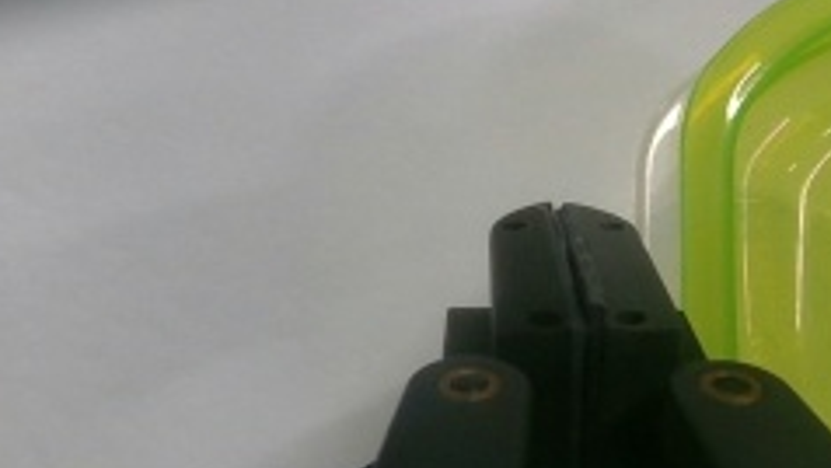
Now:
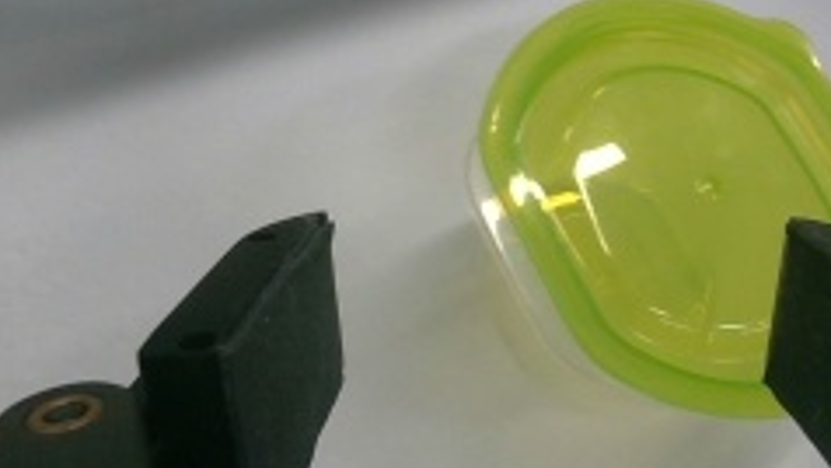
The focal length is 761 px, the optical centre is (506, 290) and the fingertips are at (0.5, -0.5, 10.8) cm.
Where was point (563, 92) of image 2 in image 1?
[825, 86]
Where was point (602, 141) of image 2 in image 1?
out of view
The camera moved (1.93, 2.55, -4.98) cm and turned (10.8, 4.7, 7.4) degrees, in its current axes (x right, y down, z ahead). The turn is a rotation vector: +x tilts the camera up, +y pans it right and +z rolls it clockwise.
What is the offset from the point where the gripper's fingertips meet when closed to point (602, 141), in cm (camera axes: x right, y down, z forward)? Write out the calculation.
In image 1: out of view, so can't triangulate
Depth ~ 17.3 cm
Right of the camera = (x - centre x) * depth / focal length = (602 - 506) * 17.3 / 761 = 2.2 cm
Down from the camera = (y - centre y) * depth / focal length = (141 - 290) * 17.3 / 761 = -3.4 cm
Offset = (right, down, depth) - fingertips = (2.2, -3.4, 17.3) - (0.5, -0.5, 10.8) = (1.7, -2.9, 6.5) cm
Would the fingertips close on that exact spot? no
